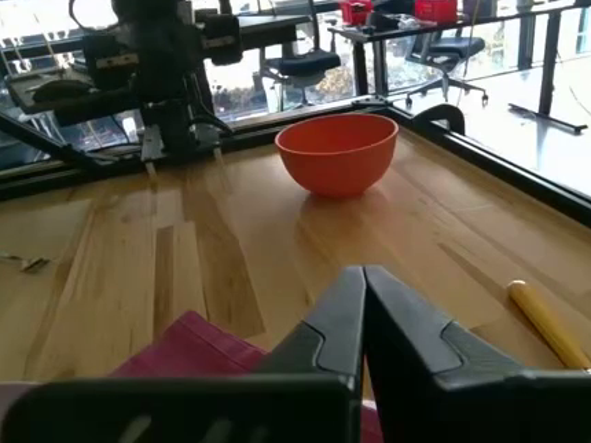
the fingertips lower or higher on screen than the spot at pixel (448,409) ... Higher.
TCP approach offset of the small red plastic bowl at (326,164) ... 38.1 centimetres.
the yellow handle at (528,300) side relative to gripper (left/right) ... Right.
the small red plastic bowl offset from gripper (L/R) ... Left by 0.8 centimetres.
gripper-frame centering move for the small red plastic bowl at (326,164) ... Left by 0.8 centimetres; down by 7.4 centimetres.
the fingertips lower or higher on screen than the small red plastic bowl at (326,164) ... Lower.
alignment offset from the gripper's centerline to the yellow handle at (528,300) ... Right by 14.7 centimetres; down by 13.2 centimetres.
